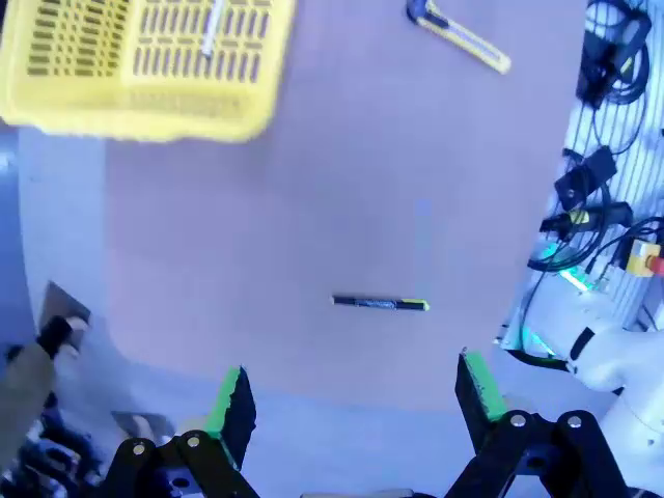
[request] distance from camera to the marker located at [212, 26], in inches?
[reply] The camera is 14 in from the marker located at [212, 26].
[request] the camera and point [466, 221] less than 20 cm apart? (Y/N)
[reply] N
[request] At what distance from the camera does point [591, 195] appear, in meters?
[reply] That's 0.59 m.
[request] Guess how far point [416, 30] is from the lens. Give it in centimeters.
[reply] Somewhere near 38 cm.
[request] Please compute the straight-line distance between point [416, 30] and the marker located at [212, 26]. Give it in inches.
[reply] Best guess: 9 in.
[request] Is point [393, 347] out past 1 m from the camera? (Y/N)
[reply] N
